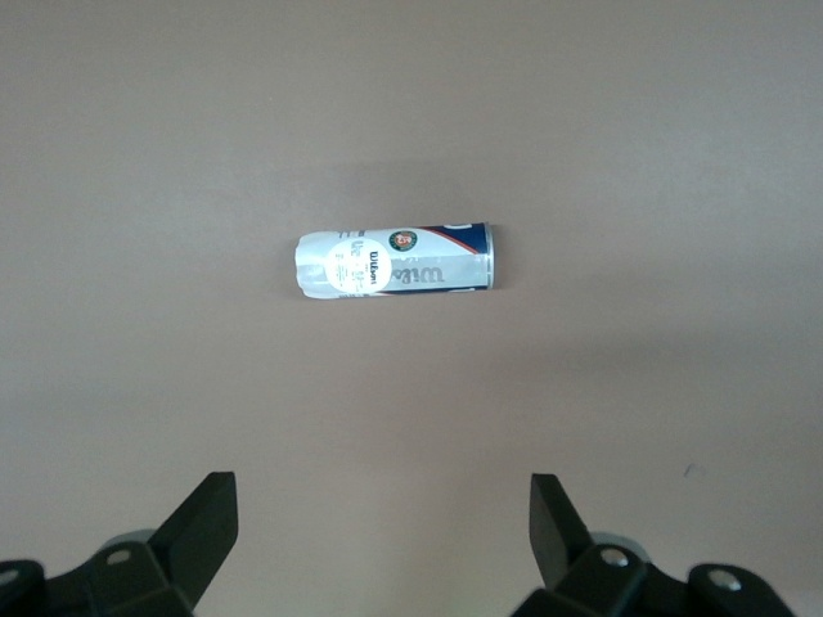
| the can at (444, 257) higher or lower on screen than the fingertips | Higher. |
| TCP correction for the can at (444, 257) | 2 in to the right, 4 in up. |
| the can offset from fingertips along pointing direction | 14 in. |
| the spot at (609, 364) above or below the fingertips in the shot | Above. |
